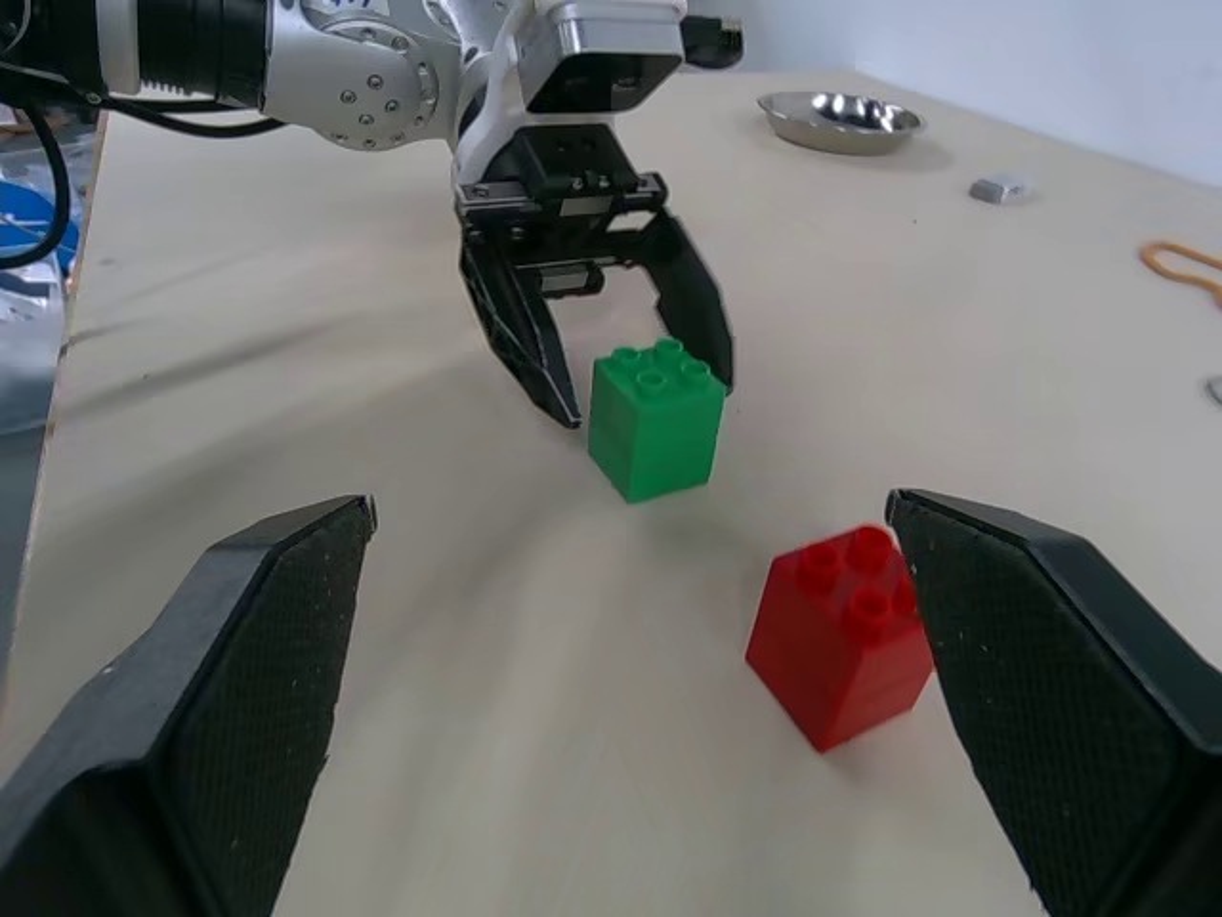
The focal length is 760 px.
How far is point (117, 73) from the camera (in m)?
0.254
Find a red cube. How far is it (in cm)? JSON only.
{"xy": [841, 633], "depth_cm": 16.4}
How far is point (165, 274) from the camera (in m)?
0.361
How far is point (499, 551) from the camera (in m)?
0.228
